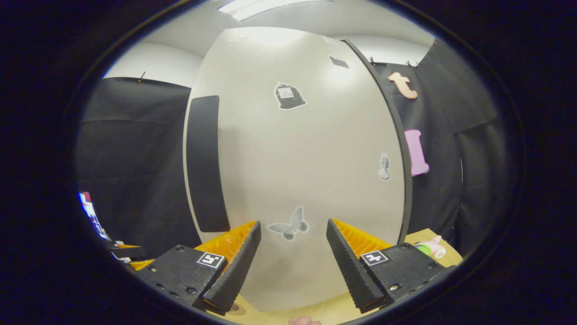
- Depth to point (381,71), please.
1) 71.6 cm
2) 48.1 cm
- 1)
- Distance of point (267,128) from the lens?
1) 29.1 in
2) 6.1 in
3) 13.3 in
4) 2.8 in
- 2)
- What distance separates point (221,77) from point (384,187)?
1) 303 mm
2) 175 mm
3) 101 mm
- 1)
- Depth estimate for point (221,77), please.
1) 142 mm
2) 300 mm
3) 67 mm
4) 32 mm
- 1)
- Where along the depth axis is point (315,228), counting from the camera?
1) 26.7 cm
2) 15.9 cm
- 2)
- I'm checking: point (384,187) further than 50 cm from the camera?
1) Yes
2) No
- 2)
